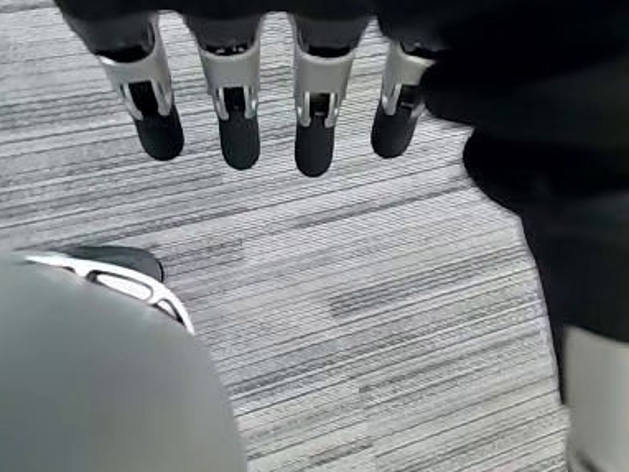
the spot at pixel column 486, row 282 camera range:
28.5 inches.
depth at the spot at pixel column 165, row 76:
5.7 inches.
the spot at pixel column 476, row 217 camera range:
28.3 inches.
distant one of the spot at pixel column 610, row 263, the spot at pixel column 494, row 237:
The spot at pixel column 494, row 237.
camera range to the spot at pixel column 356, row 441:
26.1 inches.
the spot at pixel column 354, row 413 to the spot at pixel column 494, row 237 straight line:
12.3 inches.
